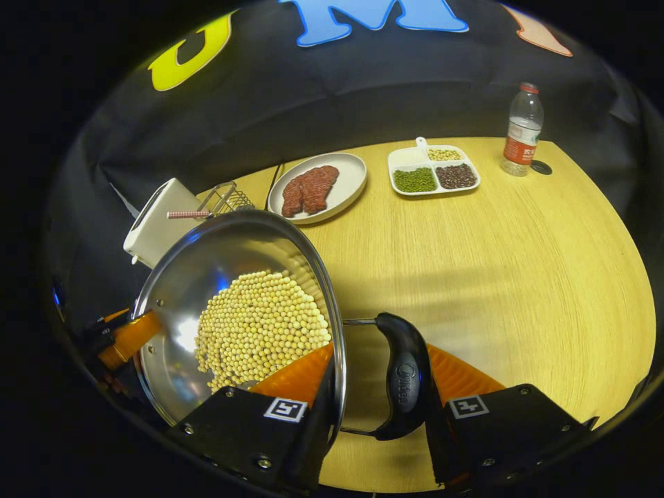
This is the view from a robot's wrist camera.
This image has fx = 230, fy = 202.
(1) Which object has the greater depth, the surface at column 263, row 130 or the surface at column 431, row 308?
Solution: The surface at column 263, row 130
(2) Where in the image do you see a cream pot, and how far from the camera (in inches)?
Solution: I can't answer that: there isn't a cream pot in the photo.
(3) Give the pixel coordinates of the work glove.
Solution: I don't see any work glove in this image.
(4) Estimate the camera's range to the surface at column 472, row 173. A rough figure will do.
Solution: About 12 inches
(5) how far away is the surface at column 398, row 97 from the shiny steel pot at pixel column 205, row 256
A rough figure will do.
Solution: About 19 inches
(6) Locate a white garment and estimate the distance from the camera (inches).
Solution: I can't find the white garment in this picture.
